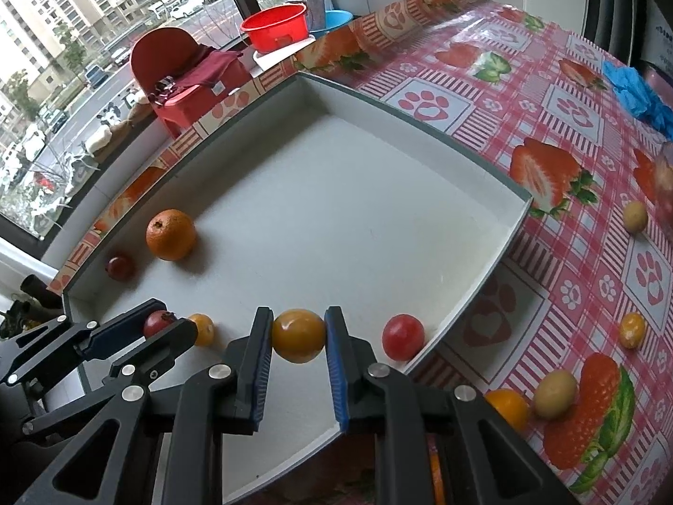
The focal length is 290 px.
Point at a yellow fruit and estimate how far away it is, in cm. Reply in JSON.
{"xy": [298, 335], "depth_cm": 10.9}
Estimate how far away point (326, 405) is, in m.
0.138
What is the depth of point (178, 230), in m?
0.190
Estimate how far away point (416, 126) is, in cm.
16.7
